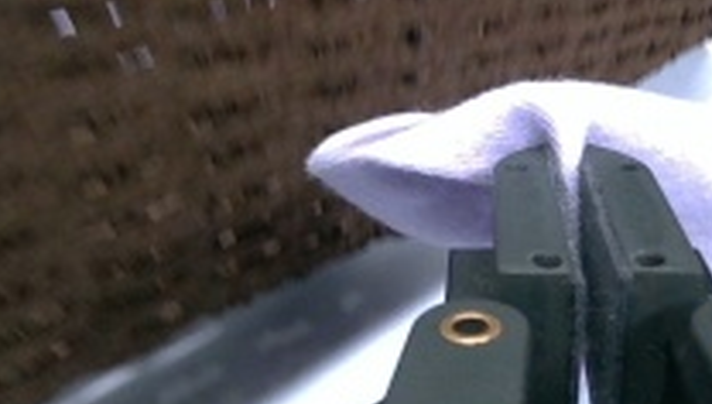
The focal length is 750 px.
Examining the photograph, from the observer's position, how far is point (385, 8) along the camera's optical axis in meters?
0.16

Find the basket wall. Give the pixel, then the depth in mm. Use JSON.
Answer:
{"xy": [107, 66], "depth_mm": 129}

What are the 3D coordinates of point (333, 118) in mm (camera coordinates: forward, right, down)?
(174, -4, -19)

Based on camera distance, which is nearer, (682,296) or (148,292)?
(682,296)

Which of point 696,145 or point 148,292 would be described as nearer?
point 696,145

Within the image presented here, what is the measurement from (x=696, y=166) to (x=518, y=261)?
55mm

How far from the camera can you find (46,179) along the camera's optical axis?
0.14m

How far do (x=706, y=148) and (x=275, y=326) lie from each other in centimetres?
12.1

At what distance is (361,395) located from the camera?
18.7cm

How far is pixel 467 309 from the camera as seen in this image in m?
0.07

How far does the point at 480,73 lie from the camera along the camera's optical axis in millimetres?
202

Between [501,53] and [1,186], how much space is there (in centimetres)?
12.6

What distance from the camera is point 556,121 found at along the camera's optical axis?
111 millimetres

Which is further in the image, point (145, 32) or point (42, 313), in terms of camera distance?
point (42, 313)

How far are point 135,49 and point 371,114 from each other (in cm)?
6.6

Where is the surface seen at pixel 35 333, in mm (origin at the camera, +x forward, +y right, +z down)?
(160, -61, 26)

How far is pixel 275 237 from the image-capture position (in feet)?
0.62

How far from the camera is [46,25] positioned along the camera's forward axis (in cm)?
11.8
